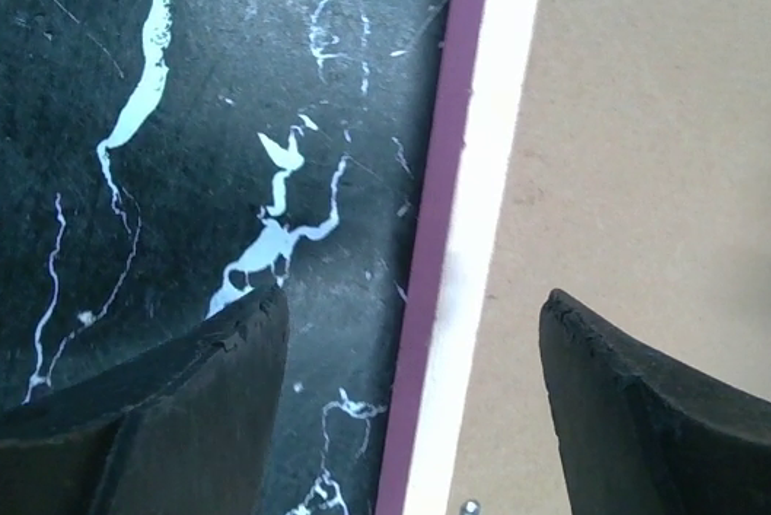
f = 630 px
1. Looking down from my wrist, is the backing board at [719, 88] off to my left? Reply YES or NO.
NO
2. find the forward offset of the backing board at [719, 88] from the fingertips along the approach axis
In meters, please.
approximately 0.086 meters
